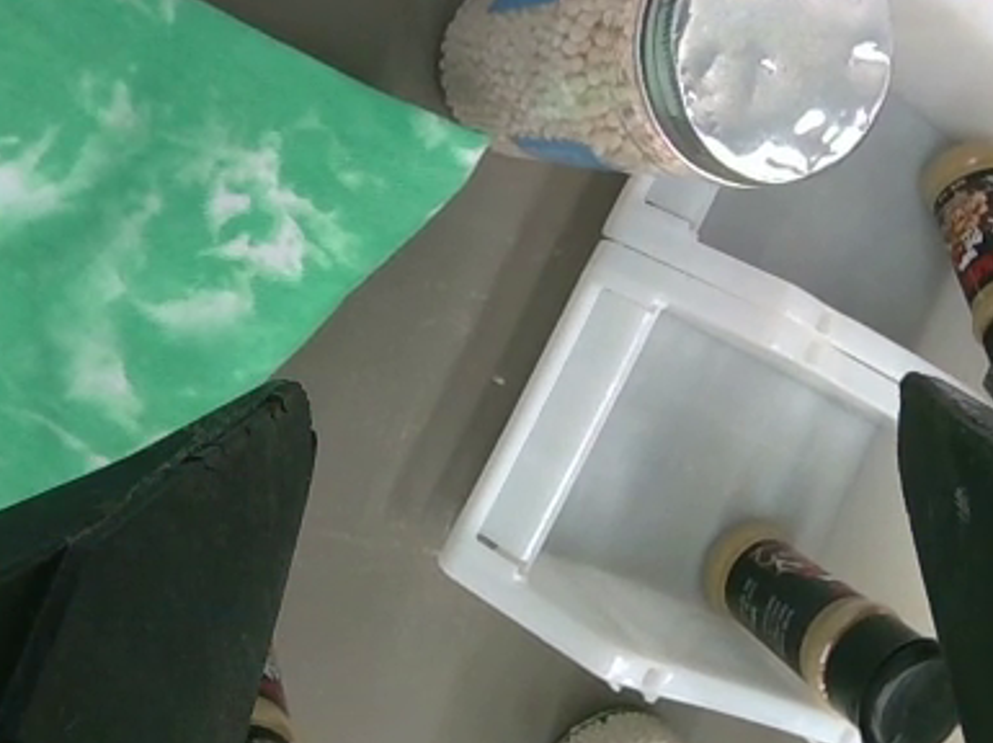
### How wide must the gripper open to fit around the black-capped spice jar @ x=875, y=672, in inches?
Approx. 1.4 inches

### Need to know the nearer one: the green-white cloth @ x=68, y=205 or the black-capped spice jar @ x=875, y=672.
The green-white cloth

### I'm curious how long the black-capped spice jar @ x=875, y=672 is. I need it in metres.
Approx. 0.108 metres

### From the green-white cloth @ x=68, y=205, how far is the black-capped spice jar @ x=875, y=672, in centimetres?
Approx. 27.1 centimetres

